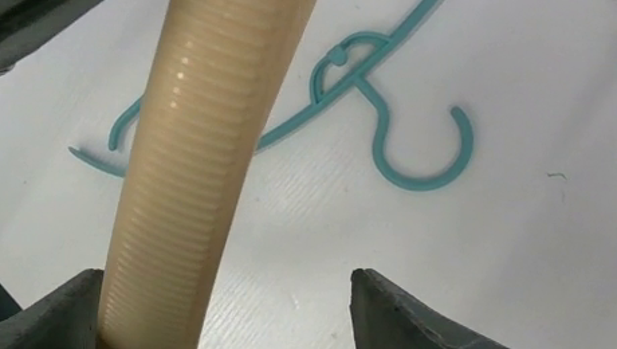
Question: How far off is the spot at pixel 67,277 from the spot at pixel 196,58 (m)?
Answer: Approx. 0.388 m.

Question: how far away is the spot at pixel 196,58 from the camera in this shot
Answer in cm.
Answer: Approx. 8.2 cm.

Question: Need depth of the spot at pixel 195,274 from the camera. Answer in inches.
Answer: Approx. 3.8 in.

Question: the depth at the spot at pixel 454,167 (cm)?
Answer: Approx. 36.1 cm.

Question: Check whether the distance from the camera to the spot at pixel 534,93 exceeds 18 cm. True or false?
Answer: True.

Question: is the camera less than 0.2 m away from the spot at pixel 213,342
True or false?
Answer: False.

